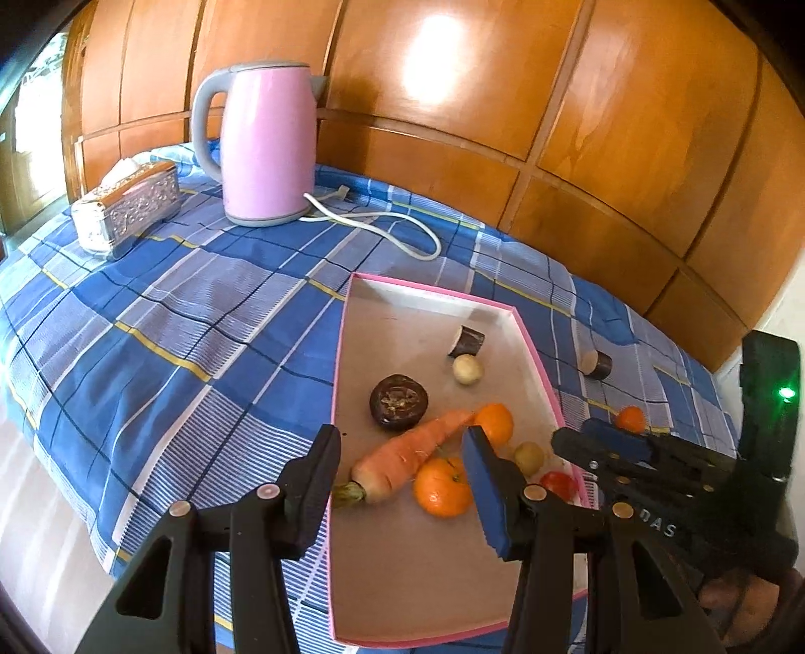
Say someone nudges the red tomato at (557, 482) straight away from the middle of the picture. Would it slide left or right? Answer: Right.
Excluding the object nearer the left edge of the view, which one remains, the red tomato at (557, 482) or the pink kettle? Answer: The red tomato.
If a scanner read this picture from top to bottom, which of the pink kettle or the dark round fruit at (398, 400) would get scanned last? Answer: The dark round fruit.
If I tell someone to run a cable straight from the camera to one object, which needs more cable, the orange at (443, 491) or the pink kettle? Answer: The pink kettle.
If this photo were rotated 90 degrees counterclockwise, would the dark round fruit at (398, 400) end up below or above the pink kettle? Answer: Above.
Is the claim 'the red tomato at (557, 482) is nearer the camera than the pink kettle' false? Answer: No.
